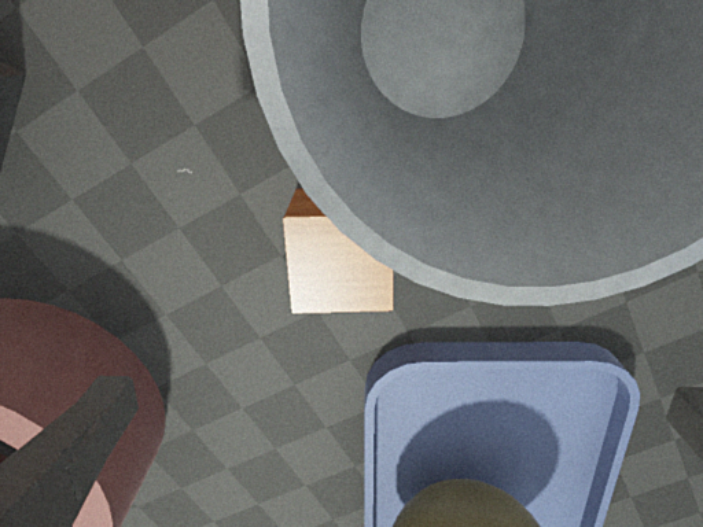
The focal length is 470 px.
gripper axis vs the tray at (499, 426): inside 3.9 cm? (Y/N)
=> N
how far till the fingertips are even with the surface at (131, 74)
Give it in centimeters.
=> Approx. 8.0 cm.
Which of the cup or the roll of tape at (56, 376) is nearest the gripper's fingertips?
=> closer: the cup
fingertips to the block seen at (330, 265), full move in tool frame pls
Give it in centimeters.
=> The block seen at (330, 265) is 1.7 cm left, 0.6 cm up and 5.1 cm forward.
Along the gripper's pointing direction, how far is the fingertip plane from the tray in centimeters?
=> Roughly 8.0 cm.
I need to point straight at the surface at (438, 411). How much left/right, how much up/down in centimeters?
=> Correction is 2.5 cm right and 7.1 cm down.
Which vertical adjustment, up or down in the camera picture, aims the jaws straight at the surface at (131, 74)?
=> Up in the wrist-cam view.
